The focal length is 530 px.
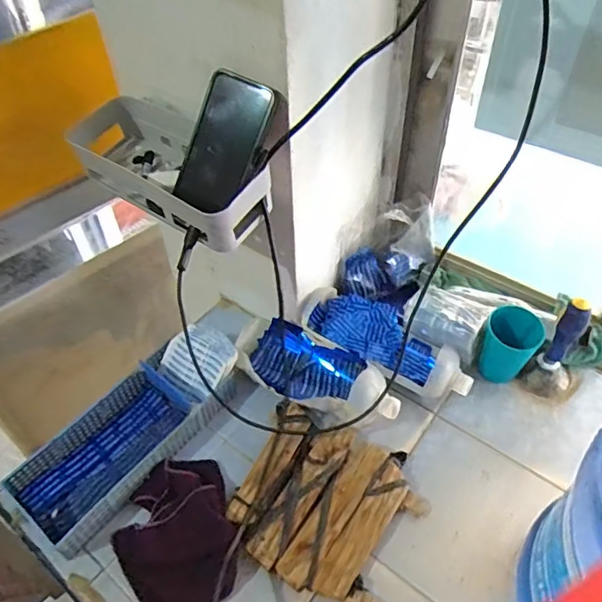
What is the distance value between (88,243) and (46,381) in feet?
3.401

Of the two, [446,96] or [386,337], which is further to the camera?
[386,337]

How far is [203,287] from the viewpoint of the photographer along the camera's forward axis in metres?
0.921

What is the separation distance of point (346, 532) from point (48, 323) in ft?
2.180

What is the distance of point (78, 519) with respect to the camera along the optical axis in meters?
0.636

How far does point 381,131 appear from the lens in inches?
29.85

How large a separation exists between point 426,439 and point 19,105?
72.4 centimetres

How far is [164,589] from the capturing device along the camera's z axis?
23.22 inches

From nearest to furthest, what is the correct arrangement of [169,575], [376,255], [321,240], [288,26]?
[288,26] → [169,575] → [321,240] → [376,255]

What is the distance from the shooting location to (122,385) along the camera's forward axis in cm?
73.5

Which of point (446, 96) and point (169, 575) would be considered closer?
point (169, 575)

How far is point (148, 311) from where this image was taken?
1.087 m

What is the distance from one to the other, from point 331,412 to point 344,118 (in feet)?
1.271

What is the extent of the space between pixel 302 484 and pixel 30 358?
2.008 ft

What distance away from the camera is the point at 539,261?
2.499 ft

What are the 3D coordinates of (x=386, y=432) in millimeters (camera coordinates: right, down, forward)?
(113, 172, 708)

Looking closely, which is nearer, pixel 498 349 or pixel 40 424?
pixel 498 349

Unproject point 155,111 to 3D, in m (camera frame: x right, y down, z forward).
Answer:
(-0.187, -0.245, 0.662)

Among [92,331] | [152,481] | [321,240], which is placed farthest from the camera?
[92,331]

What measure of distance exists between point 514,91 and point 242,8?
376 millimetres

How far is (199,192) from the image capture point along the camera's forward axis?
589 millimetres

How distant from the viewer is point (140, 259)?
102.4 centimetres

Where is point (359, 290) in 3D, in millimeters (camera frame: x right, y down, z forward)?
(96, -18, 865)
